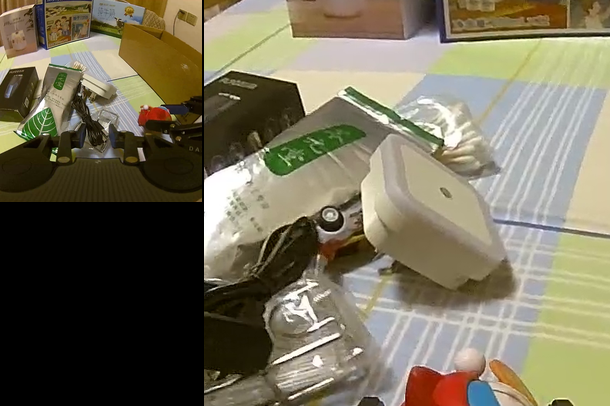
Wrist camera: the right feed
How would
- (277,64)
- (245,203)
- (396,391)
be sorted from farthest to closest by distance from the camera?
(277,64), (245,203), (396,391)

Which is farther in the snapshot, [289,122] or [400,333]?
[289,122]

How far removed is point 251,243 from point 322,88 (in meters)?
0.228

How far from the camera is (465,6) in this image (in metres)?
0.498

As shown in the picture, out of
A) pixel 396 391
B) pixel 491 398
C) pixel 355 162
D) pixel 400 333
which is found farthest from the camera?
pixel 355 162

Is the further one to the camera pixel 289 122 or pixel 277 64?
pixel 277 64

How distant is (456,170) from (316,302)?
0.139 metres

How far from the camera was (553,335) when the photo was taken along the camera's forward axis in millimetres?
233

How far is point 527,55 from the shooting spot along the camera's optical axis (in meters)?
0.478

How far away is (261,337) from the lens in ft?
0.631

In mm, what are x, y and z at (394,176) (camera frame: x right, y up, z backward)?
(-5, 12, -249)

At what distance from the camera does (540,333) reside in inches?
9.27

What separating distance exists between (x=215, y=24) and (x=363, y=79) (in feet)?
1.033

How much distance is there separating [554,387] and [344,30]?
0.440 metres

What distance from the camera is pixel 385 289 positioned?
27.0 cm

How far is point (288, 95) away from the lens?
0.373 meters

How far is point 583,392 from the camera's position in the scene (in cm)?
20.7

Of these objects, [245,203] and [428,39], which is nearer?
[245,203]

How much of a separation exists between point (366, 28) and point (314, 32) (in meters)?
0.061

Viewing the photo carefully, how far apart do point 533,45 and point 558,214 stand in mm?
248

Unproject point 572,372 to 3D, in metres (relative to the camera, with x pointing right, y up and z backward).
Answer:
(0.066, -0.067, -0.216)

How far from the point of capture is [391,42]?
538mm

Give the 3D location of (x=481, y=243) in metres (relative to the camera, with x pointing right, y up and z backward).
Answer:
(0.032, -0.017, -0.245)
